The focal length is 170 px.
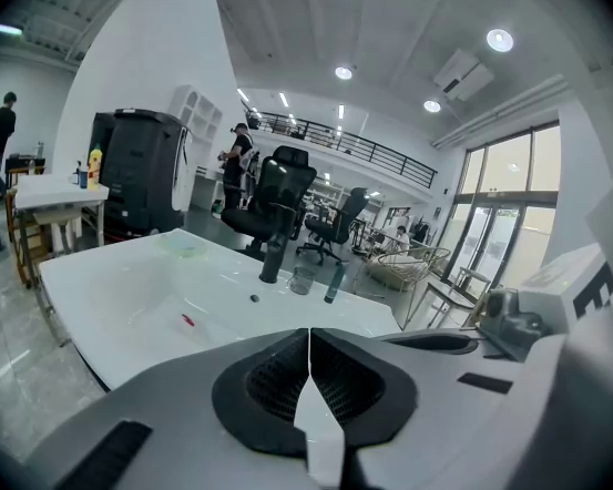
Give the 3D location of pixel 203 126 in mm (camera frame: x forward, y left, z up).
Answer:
(2275, 1777, 2040)

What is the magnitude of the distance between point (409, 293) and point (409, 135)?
6.069m

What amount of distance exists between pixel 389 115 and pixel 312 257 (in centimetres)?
629.3

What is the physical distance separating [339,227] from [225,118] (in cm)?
320.6

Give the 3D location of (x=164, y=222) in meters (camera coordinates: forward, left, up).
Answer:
(1.227, 1.260, 0.205)

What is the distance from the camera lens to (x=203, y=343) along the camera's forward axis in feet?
0.926

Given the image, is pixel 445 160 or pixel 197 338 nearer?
pixel 197 338

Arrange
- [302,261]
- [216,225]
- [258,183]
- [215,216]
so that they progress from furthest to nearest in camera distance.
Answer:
[215,216], [216,225], [302,261], [258,183]

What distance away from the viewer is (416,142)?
5.047m

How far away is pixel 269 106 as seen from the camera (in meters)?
5.732

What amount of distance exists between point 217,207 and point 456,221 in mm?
6457

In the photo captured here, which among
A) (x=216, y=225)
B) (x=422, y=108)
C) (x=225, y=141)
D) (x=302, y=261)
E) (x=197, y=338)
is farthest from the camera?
(x=422, y=108)

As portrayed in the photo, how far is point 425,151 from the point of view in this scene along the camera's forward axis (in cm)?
507.5

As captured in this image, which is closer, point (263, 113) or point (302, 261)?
point (302, 261)

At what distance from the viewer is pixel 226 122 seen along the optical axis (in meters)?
2.821

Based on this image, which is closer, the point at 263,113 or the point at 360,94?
the point at 360,94

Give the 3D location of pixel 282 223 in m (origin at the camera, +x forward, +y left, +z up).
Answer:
(0.362, 0.053, 0.047)

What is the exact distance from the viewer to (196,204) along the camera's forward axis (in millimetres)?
2860

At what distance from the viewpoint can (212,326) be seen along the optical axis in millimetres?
327

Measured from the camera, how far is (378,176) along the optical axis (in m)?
5.427

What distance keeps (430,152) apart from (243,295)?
7690 mm

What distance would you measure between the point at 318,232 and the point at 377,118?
5922 millimetres

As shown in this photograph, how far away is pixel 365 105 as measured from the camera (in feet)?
16.035
